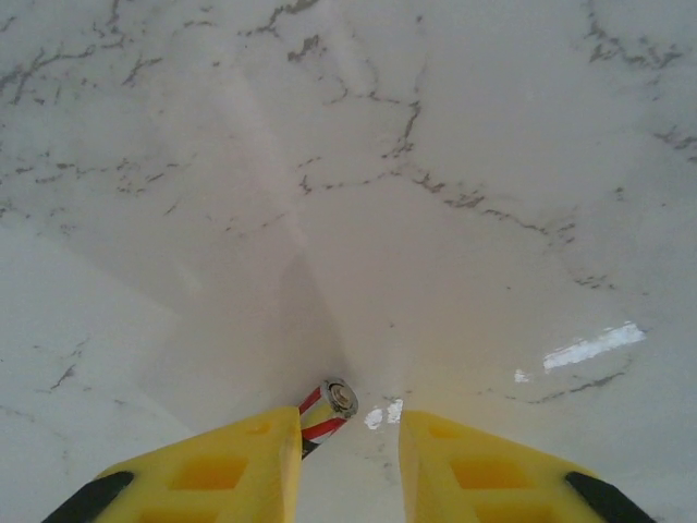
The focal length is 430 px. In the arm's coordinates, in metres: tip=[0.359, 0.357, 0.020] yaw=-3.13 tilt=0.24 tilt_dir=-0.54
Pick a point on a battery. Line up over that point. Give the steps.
Battery: at (330, 405)
Spot straight below the gripper: (353, 423)
Error right in the image ≈ -0.005 m
Error up in the image ≈ 0.005 m
Image right, in the arm's axes = (cos(yaw), sin(yaw)) = (cos(-3.13), sin(-3.13)) = (-1.000, -0.012)
Image up, in the arm's axes = (-sin(yaw), cos(yaw)) = (0.012, -1.000)
Move = error right × image right + error up × image up = -0.005 × (-1.000, -0.012) + 0.005 × (0.012, -1.000) = (0.005, -0.005) m
Target = tip + move = (0.359, 0.357) + (0.005, -0.005) = (0.364, 0.352) m
Distance to move = √(0.005² + (-0.005)²) = 0.007 m
Lined up already (within 0.02 m)? 0.007 < 0.02, so yes
